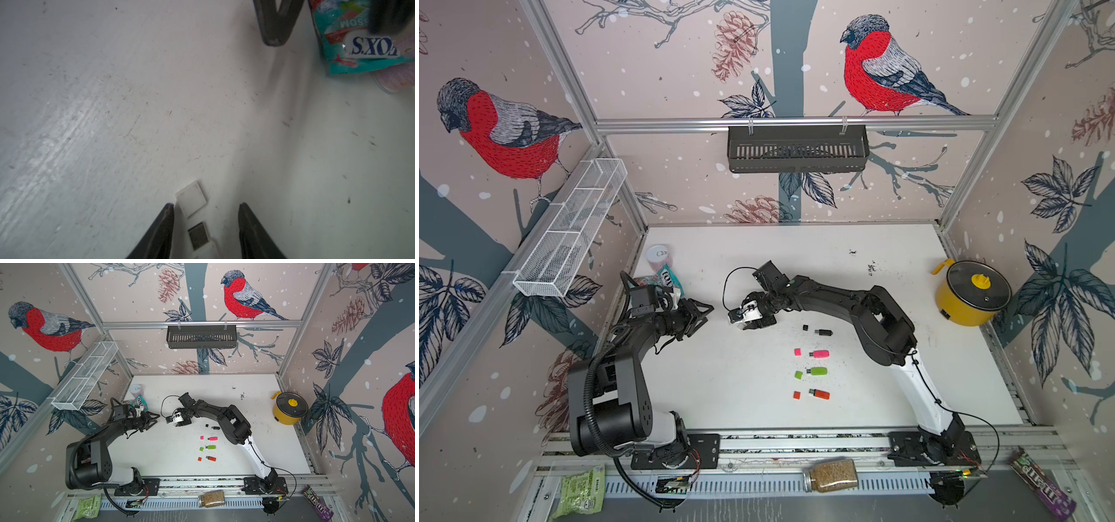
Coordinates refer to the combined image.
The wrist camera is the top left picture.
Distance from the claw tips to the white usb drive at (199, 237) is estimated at 2cm.
